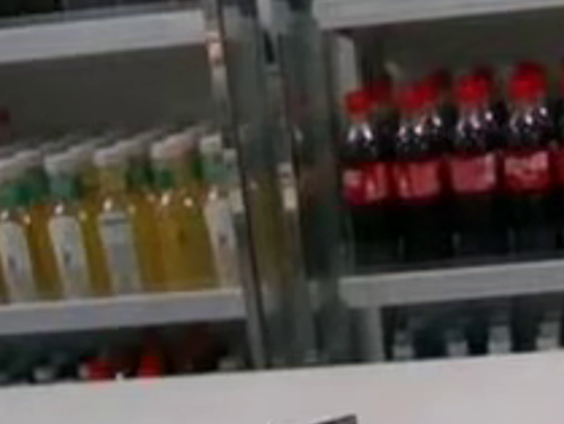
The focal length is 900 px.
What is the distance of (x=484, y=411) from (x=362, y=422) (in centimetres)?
7.3

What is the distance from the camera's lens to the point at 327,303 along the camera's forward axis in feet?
3.79

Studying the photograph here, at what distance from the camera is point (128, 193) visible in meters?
1.27

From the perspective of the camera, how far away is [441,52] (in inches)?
55.53

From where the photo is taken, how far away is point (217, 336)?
4.679ft

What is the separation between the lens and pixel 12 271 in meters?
1.31

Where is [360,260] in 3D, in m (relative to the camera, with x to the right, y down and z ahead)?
(0.104, 0.063, 1.179)

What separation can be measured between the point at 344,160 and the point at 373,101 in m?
0.09

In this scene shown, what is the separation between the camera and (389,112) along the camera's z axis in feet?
3.85

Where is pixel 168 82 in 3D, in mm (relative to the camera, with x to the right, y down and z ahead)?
(-172, -210, 1561)

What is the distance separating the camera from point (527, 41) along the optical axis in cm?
137.4

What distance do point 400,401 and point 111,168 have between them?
0.78 m

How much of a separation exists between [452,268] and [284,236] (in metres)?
0.21

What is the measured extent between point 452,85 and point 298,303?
0.43 meters

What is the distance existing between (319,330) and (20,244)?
16.87 inches

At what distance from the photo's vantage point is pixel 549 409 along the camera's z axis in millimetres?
512

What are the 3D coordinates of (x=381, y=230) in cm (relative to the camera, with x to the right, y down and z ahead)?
(13.1, 2.4, 117.0)

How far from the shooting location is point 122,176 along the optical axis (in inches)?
49.87
